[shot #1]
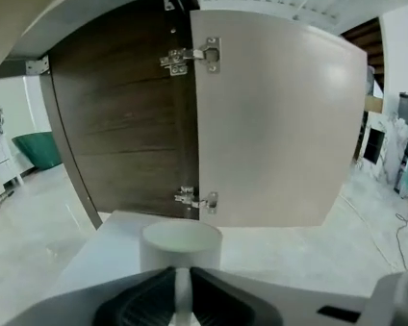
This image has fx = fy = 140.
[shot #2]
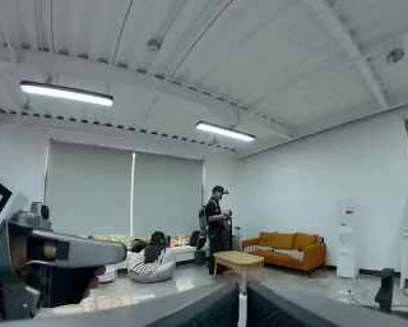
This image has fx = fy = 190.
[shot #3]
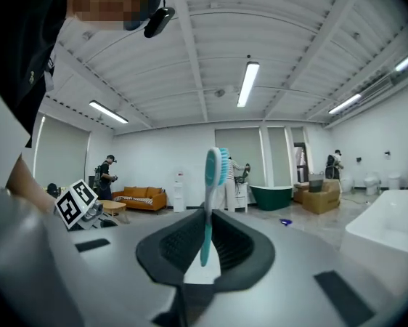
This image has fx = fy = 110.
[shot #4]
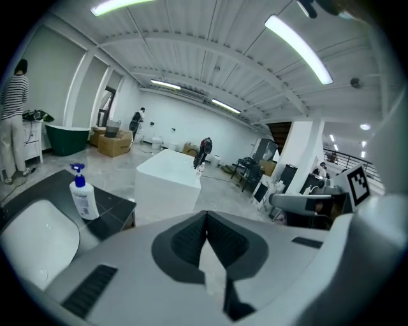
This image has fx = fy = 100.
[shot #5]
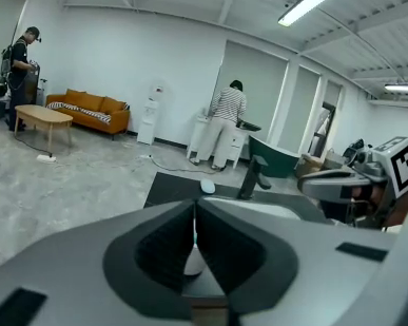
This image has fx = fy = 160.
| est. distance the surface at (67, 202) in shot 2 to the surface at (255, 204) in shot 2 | 414.1 cm |
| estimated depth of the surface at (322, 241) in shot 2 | 284.9 cm |
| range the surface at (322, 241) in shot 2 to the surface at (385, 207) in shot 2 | 128.2 cm |
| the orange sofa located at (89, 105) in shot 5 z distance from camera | 254.6 cm |
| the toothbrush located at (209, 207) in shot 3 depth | 10.8 cm |
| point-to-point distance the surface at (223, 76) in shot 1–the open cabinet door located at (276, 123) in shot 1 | 12.4 cm |
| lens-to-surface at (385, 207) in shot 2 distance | 206.9 cm |
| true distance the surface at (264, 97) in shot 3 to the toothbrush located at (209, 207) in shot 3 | 320.9 cm |
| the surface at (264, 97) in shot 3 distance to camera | 231.9 cm |
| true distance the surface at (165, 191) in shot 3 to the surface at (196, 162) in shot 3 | 135.4 cm |
